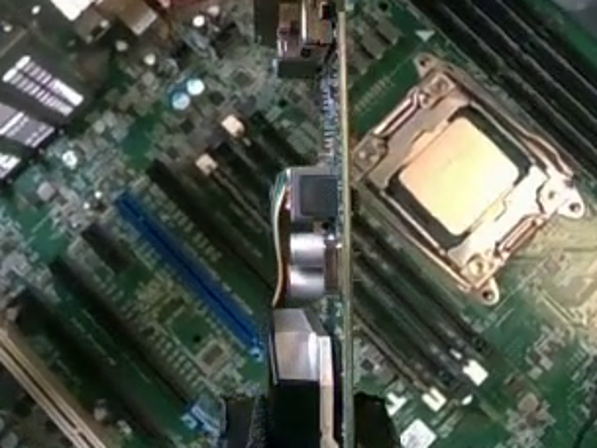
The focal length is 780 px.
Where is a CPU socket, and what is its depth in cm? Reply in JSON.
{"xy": [464, 175], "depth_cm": 34.5}
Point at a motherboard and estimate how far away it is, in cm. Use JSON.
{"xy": [560, 254], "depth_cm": 34.4}
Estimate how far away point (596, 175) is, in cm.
34.6
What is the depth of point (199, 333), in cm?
34.9
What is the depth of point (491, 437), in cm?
33.6
